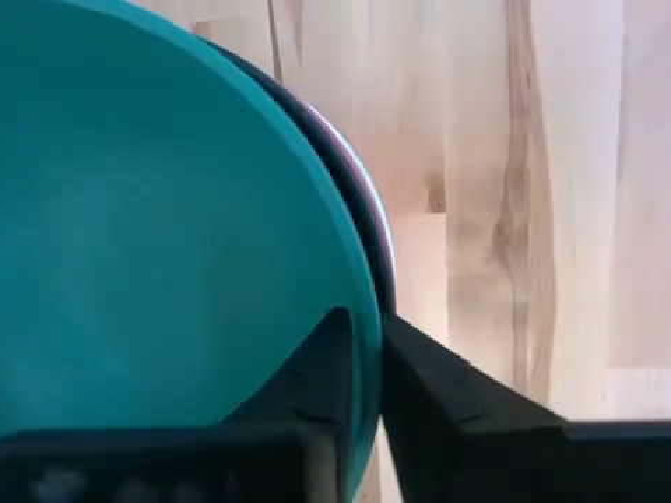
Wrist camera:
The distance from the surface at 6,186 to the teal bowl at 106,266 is 0.03 m.
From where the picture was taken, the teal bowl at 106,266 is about 0.13 m away.
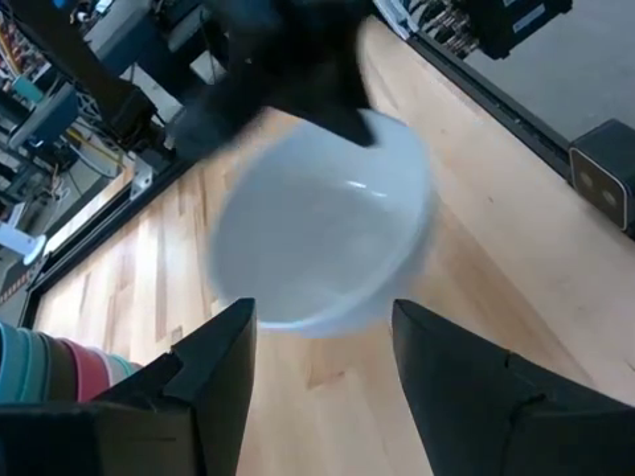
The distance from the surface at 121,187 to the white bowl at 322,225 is 0.61 m.
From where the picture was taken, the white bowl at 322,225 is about 0.29 m away.
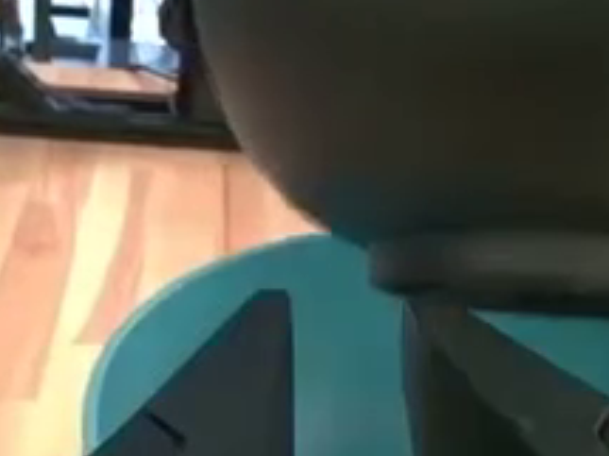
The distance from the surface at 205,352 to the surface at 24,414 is 0.39 m.
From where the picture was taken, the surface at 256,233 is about 0.64 m away.
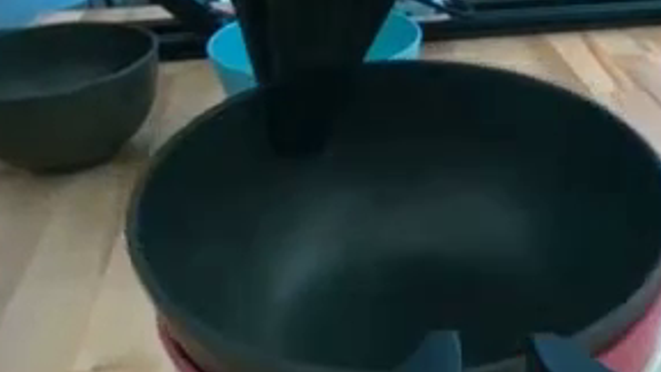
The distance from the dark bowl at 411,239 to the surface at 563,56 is 0.47 m.
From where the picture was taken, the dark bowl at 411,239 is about 0.27 m away.
